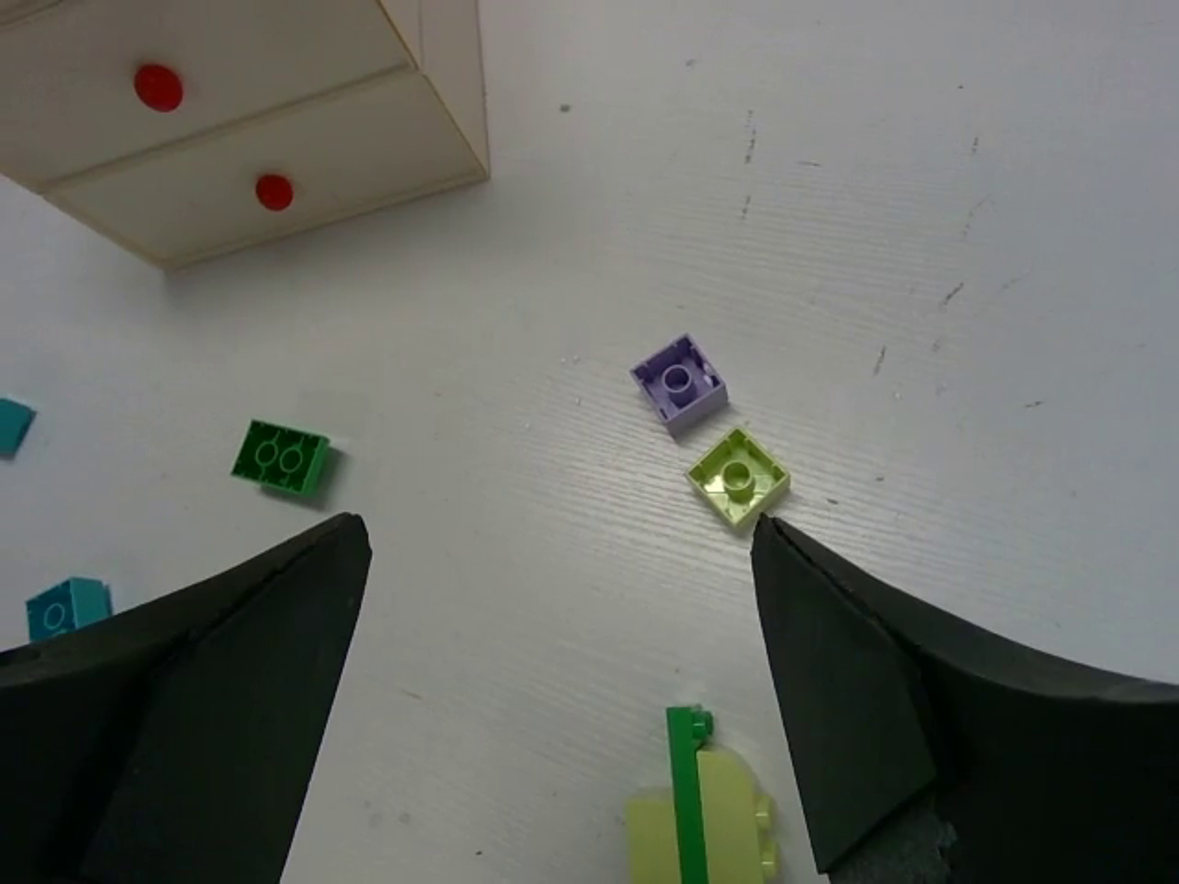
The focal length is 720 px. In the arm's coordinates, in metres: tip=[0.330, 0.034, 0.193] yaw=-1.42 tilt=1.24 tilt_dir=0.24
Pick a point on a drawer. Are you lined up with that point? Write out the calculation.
Drawer: pixel (378, 142)
Where the gripper would land if it went straight down: (681, 624)
Offset right in the picture ≈ -0.143 m
Offset up in the picture ≈ 0.244 m
Picture right, in the arm's axes = (cos(yaw), sin(yaw)) = (cos(-1.42), sin(-1.42)) = (0.150, -0.989)
Picture up, in the arm's axes = (-sin(yaw), cos(yaw)) = (0.989, 0.150)
Move = offset right × picture right + offset up × picture up = -0.143 × (0.150, -0.989) + 0.244 × (0.989, 0.150) = (0.220, 0.178) m
Target = tip + move = (0.330, 0.034) + (0.220, 0.178) = (0.550, 0.212) m
Length of the move = √(0.220² + 0.178²) = 0.283 m
Lined up (within 0.02 m)? 0.283 ≥ 0.02, so no
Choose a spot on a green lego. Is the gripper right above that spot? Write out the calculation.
Green lego: pixel (280, 459)
Where the gripper would land if it went straight down: (681, 624)
Offset right in the picture ≈ -0.199 m
Offset up in the picture ≈ 0.084 m
Picture right, in the arm's axes = (cos(yaw), sin(yaw)) = (cos(-1.42), sin(-1.42)) = (0.150, -0.989)
Picture up, in the arm's axes = (-sin(yaw), cos(yaw)) = (0.989, 0.150)
Move = offset right × picture right + offset up × picture up = -0.199 × (0.150, -0.989) + 0.084 × (0.989, 0.150) = (0.053, 0.209) m
Target = tip + move = (0.330, 0.034) + (0.053, 0.209) = (0.383, 0.243) m
Length of the move = √(0.053² + 0.209²) = 0.216 m
Lined up (within 0.02 m)? 0.216 ≥ 0.02, so no
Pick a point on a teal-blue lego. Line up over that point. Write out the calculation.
Teal-blue lego: pixel (76, 603)
Where the gripper would land if it went straight down: (681, 624)
Offset right in the picture ≈ -0.317 m
Offset up in the picture ≈ 0.015 m
Picture right, in the arm's axes = (cos(yaw), sin(yaw)) = (cos(-1.42), sin(-1.42)) = (0.150, -0.989)
Picture up, in the arm's axes = (-sin(yaw), cos(yaw)) = (0.989, 0.150)
Move = offset right × picture right + offset up × picture up = -0.317 × (0.150, -0.989) + 0.015 × (0.989, 0.150) = (-0.033, 0.316) m
Target = tip + move = (0.330, 0.034) + (-0.033, 0.316) = (0.297, 0.350) m
Length of the move = √((-0.033)² + 0.316²) = 0.318 m
Lined up to begin with (within 0.02 m)? 0.318 ≥ 0.02, so no
